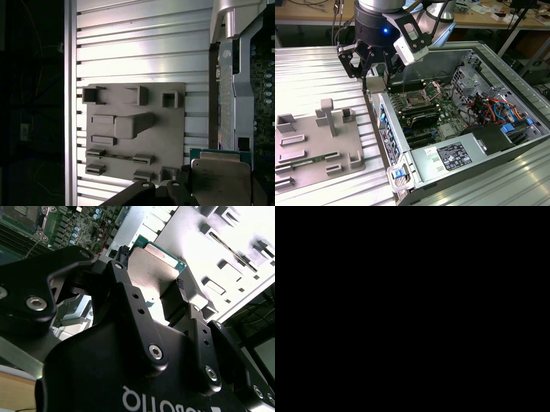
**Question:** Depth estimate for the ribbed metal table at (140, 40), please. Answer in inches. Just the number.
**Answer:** 13.6

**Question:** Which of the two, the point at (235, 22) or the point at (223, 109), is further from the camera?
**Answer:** point at (223, 109)

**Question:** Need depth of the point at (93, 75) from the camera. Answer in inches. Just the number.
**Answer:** 14.8

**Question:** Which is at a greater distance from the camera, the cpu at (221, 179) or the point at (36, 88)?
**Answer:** point at (36, 88)

